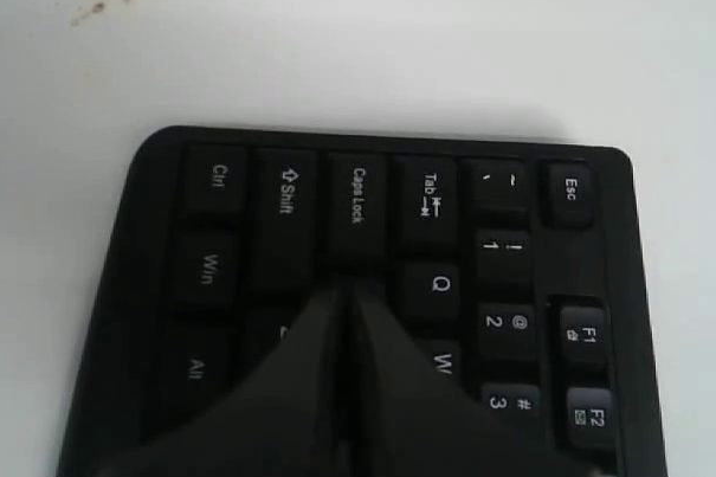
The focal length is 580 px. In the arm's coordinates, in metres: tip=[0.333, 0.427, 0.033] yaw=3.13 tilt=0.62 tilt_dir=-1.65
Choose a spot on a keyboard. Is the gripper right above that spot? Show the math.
Keyboard: pixel (500, 246)
Where the gripper would land: (332, 358)
Offset right in the picture ≈ 0.042 m
Offset up in the picture ≈ 0.028 m
Picture right, in the arm's axes = (cos(yaw), sin(yaw)) = (cos(3.13), sin(3.13)) = (-1.000, 0.012)
Picture up, in the arm's axes = (-sin(yaw), cos(yaw)) = (-0.012, -1.000)
Move = offset right × picture right + offset up × picture up = 0.042 × (-1.000, 0.012) + 0.028 × (-0.012, -1.000) = (-0.042, -0.027) m
Goal = tip + move = (0.333, 0.427) + (-0.042, -0.027) = (0.291, 0.400) m
Length of the move = √((-0.042)² + (-0.027)²) = 0.050 m
Lined up (within 0.02 m)? 0.050 ≥ 0.02, so no
